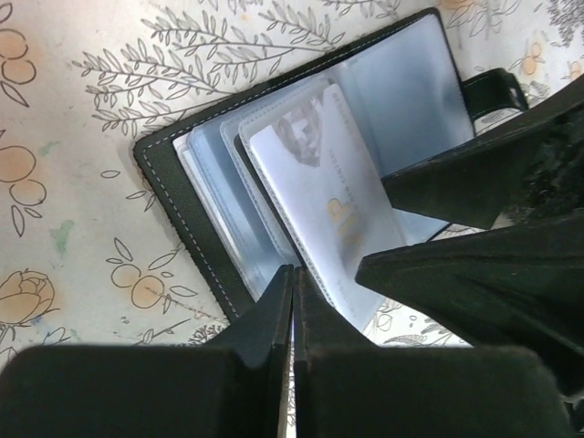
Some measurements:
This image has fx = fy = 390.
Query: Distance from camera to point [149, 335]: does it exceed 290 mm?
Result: Nope
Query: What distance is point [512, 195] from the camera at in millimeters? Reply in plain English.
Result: Close to 158 mm.
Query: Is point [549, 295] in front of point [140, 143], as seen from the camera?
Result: Yep
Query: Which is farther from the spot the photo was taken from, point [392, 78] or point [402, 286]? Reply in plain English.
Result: Point [392, 78] is deeper.
